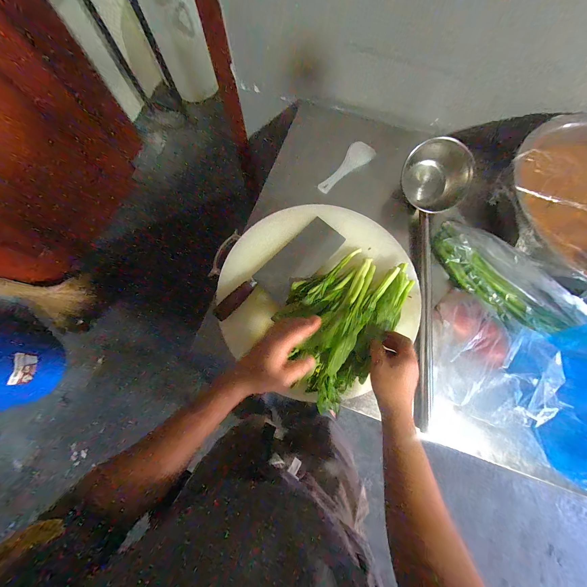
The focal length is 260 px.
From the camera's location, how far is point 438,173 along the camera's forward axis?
62.2cm

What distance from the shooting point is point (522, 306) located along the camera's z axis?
545mm

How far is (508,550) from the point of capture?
1.14m

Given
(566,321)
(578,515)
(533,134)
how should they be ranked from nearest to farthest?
(566,321), (533,134), (578,515)

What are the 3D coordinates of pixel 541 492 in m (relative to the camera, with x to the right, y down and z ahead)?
(1.150, 0.921, 1.185)

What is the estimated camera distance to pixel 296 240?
1.852 feet

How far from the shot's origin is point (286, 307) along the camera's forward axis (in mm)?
487

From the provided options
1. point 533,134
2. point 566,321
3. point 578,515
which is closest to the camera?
point 566,321

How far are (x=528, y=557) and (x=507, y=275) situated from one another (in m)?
1.46

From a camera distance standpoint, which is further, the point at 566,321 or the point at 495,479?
the point at 495,479

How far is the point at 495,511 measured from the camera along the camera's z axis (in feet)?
3.91

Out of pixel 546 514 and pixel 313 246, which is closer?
pixel 313 246

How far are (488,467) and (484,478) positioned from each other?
0.06m

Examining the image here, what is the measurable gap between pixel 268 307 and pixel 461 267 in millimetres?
443

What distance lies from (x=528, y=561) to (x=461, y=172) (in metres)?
1.68

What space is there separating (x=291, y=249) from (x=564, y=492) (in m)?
1.70

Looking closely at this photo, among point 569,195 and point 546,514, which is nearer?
point 569,195

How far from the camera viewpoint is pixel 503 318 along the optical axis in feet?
1.79

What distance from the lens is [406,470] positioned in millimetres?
342

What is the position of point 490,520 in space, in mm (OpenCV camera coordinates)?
(918, 1060, 1195)

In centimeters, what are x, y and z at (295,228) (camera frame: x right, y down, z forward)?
(0.3, -14.4, 56.7)

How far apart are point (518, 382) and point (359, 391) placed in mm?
282

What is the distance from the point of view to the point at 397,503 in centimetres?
33.1
